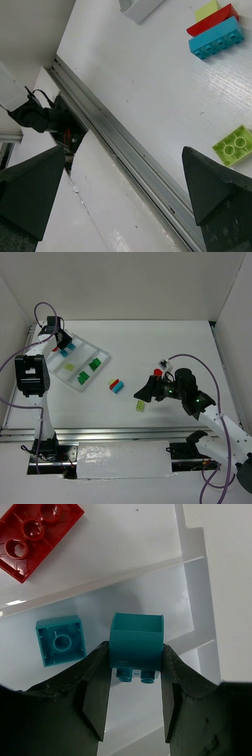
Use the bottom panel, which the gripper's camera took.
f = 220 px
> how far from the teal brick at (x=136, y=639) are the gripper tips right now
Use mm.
Something like 15 mm.
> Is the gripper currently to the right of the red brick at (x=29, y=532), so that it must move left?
Yep
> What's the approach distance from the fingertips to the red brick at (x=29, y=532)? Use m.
Around 0.050 m forward.
